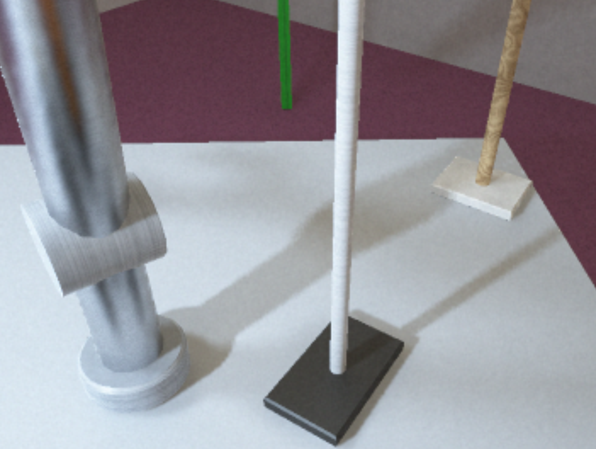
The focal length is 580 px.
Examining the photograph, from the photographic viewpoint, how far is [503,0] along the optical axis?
2.35 metres

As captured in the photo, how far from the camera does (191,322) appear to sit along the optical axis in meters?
0.62

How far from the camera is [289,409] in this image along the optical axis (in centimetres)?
51.7

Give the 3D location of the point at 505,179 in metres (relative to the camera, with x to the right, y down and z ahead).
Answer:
(0.295, -0.065, 0.797)

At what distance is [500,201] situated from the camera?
2.478ft

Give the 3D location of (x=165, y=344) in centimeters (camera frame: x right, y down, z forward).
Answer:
(-12.0, 11.0, 55.5)

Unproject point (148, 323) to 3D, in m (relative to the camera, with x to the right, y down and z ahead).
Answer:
(-0.125, 0.085, 0.515)

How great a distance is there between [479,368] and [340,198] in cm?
26.2

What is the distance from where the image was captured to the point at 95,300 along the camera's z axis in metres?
0.48

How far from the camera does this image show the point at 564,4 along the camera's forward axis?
2215 millimetres

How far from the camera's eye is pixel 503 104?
27.84 inches

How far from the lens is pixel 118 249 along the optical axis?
1.458ft

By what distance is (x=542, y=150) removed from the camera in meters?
2.04
